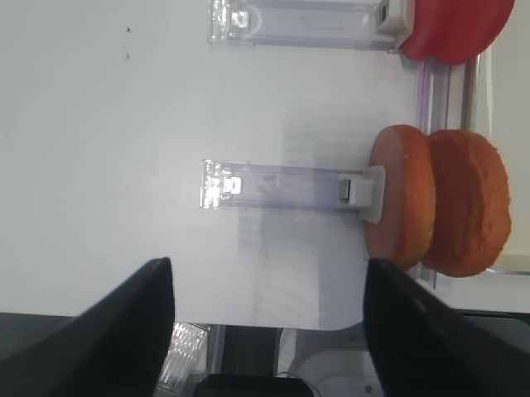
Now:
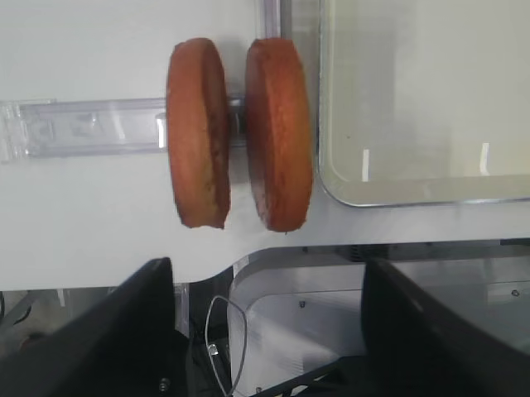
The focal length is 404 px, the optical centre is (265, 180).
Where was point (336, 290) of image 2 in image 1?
hidden
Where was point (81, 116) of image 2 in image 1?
[267, 176]
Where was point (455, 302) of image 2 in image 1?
out of view
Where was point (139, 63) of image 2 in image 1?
[319, 140]
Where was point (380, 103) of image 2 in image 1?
hidden
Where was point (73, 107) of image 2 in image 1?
[262, 169]
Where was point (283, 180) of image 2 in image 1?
[490, 228]
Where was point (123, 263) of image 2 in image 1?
[276, 306]
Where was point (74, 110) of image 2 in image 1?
[263, 171]
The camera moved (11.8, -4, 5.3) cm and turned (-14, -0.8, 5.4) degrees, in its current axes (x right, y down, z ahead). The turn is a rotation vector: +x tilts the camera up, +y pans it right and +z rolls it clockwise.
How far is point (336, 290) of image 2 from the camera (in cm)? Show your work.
Match in image 1: hidden, so can't triangulate
Depth ≈ 54.6 cm
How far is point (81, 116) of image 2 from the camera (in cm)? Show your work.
Match in image 1: (267, 176)
Lens distortion: small
With the camera's turn undone = (267, 176) rotated by (14, 0.8, -5.4) degrees = (268, 75)
Disparity in x = 268 − 81 = 187 px
Pixels from centre = 268 − 265 = 3 px
Depth = (focal length × move right − pixels from centre × move ahead) / disparity = (404 × 11.8 − 3 × 5.3) / 187 = (4767.2 − 15.9) / 187 = 4751.3 / 187 = 25.4 cm
